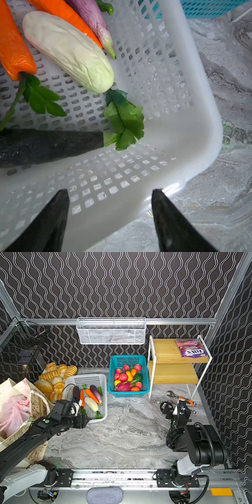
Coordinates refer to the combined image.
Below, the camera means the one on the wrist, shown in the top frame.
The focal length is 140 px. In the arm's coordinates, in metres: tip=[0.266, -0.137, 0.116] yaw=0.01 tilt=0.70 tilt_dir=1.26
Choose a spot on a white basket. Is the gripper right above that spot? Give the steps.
White basket: pixel (196, 109)
Spot straight below the gripper: (90, 172)
Error right in the picture ≈ 0.098 m
Error up in the picture ≈ 0.067 m
Picture right, in the arm's axes = (cos(yaw), sin(yaw)) = (cos(0.01), sin(0.01)) = (1.000, 0.010)
Picture up, in the arm's axes = (-sin(yaw), cos(yaw)) = (-0.010, 1.000)
Move = error right × picture right + error up × picture up = 0.098 × (1.000, 0.010) + 0.067 × (-0.010, 1.000) = (0.097, 0.068) m
Goal = tip + move = (0.266, -0.137) + (0.097, 0.068) = (0.363, -0.069) m
Distance to move = √(0.097² + 0.068²) = 0.118 m
Lined up (within 0.02 m)? 0.118 ≥ 0.02, so no
